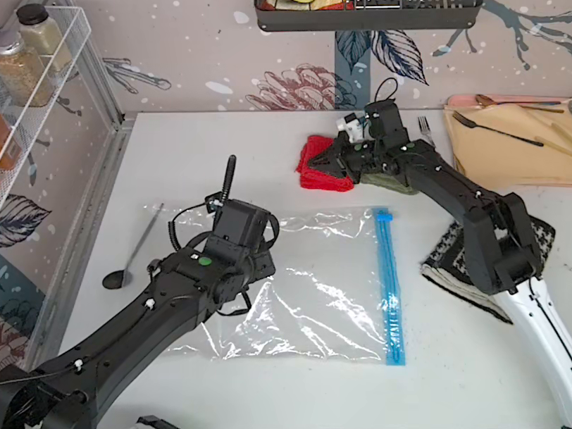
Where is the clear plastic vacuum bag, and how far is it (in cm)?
(330, 295), 87.7 cm
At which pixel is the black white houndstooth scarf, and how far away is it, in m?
(447, 263), 0.929 m
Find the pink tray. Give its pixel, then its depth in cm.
(474, 99), 125.3 cm
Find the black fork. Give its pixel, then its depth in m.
(465, 120), 1.222 m
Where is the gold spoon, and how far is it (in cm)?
(482, 100), 124.7 cm
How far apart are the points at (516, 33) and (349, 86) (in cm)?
40.2
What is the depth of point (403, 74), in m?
1.232
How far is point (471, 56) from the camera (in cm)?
119.7
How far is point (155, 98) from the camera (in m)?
1.258
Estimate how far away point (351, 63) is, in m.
1.201
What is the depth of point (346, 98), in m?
1.270
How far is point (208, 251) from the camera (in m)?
0.667
